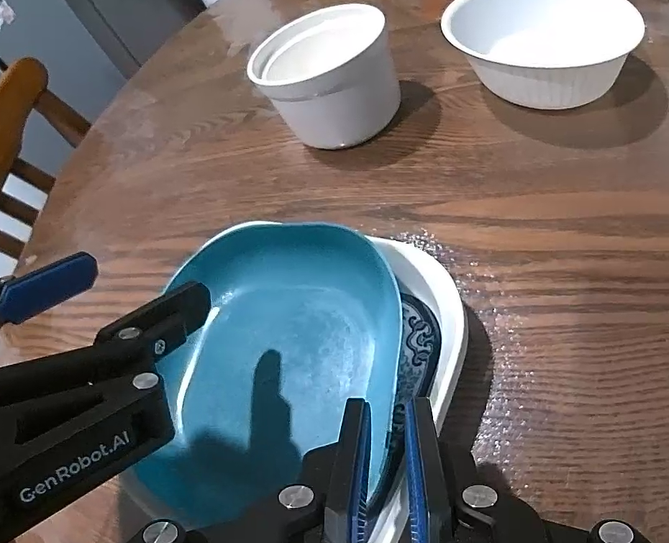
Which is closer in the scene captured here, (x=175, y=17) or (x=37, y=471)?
(x=37, y=471)

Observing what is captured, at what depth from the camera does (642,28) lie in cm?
16.4

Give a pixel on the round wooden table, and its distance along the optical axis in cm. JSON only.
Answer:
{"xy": [646, 366], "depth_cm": 13.8}

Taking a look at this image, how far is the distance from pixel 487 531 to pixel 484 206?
0.549 feet

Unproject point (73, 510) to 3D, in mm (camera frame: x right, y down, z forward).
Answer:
(-166, 141, 208)

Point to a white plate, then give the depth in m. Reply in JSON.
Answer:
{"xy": [444, 323], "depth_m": 0.154}

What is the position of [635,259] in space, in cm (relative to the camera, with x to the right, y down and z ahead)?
(13.0, -0.7, 16.1)

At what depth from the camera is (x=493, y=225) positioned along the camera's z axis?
198 mm

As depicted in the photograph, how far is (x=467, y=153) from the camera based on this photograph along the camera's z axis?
226mm

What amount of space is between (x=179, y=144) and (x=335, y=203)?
187mm

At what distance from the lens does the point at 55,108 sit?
569 mm

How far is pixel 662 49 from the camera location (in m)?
0.216

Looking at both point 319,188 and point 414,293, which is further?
point 319,188

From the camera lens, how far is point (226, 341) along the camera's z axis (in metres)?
0.205

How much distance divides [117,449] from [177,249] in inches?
7.78

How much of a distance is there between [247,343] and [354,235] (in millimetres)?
72

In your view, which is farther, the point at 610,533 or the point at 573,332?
the point at 573,332

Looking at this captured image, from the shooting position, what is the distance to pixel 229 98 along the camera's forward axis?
1.184 feet

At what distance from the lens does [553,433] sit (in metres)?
0.142
